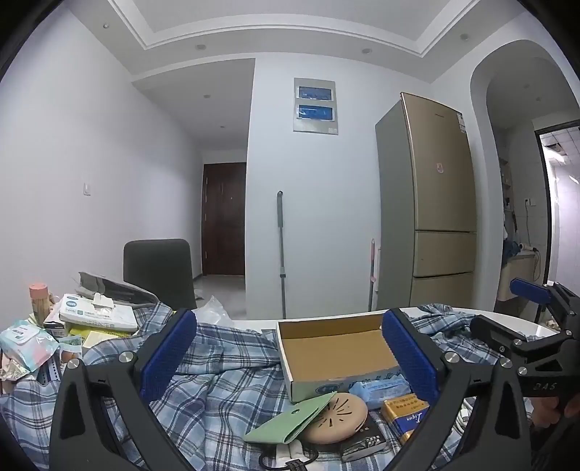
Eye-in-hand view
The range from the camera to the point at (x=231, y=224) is 404.8 cm.
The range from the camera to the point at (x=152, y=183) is 219.1 cm.
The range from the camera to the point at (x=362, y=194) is 149.7 cm.
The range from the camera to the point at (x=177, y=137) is 268.6 cm.
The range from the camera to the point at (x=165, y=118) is 222.1 cm.
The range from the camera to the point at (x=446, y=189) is 100.7 cm.
